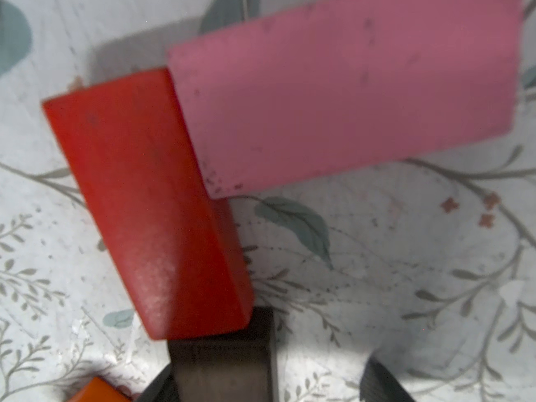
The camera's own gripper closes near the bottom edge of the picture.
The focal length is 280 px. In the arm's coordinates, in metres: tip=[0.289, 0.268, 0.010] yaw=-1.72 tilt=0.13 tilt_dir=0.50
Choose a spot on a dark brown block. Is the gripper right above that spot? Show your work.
Dark brown block: at (232, 401)
Going straight down, the gripper lands at: (280, 378)
Offset right in the image ≈ -0.013 m
Offset up in the image ≈ 0.004 m
Image right, in the arm's axes = (cos(yaw), sin(yaw)) = (cos(-1.72), sin(-1.72)) = (-0.149, -0.989)
Image up, in the arm's axes = (-sin(yaw), cos(yaw)) = (0.989, -0.149)
Move = offset right × image right + offset up × image up = -0.013 × (-0.149, -0.989) + 0.004 × (0.989, -0.149) = (0.006, 0.012) m
Goal = tip + move = (0.289, 0.268) + (0.006, 0.012) = (0.295, 0.280) m
Length of the move = √(0.006² + 0.012²) = 0.013 m
Lined up (within 0.02 m)? 0.013 < 0.02, so yes
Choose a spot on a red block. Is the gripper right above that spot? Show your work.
Red block: at (150, 204)
Going straight down, the gripper lands at: (280, 378)
Offset right in the image ≈ -0.027 m
Offset up in the image ≈ 0.062 m
Image right, in the arm's axes = (cos(yaw), sin(yaw)) = (cos(-1.72), sin(-1.72)) = (-0.149, -0.989)
Image up, in the arm's axes = (-sin(yaw), cos(yaw)) = (0.989, -0.149)
Move = offset right × image right + offset up × image up = -0.027 × (-0.149, -0.989) + 0.062 × (0.989, -0.149) = (0.065, 0.017) m
Goal = tip + move = (0.289, 0.268) + (0.065, 0.017) = (0.354, 0.285) m
Length of the move = √(0.065² + 0.017²) = 0.067 m
Lined up (within 0.02 m)? 0.067 ≥ 0.02, so no
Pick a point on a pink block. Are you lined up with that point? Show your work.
Pink block: at (347, 89)
Going straight down, the gripper lands at: (280, 378)
Offset right in the image ≈ 0.014 m
Offset up in the image ≈ 0.084 m
Image right, in the arm's axes = (cos(yaw), sin(yaw)) = (cos(-1.72), sin(-1.72)) = (-0.149, -0.989)
Image up, in the arm's axes = (-sin(yaw), cos(yaw)) = (0.989, -0.149)
Move = offset right × image right + offset up × image up = 0.014 × (-0.149, -0.989) + 0.084 × (0.989, -0.149) = (0.081, -0.026) m
Goal = tip + move = (0.289, 0.268) + (0.081, -0.026) = (0.370, 0.242) m
Length of the move = √(0.081² + (-0.026)²) = 0.085 m
Lined up (within 0.02 m)? 0.085 ≥ 0.02, so no
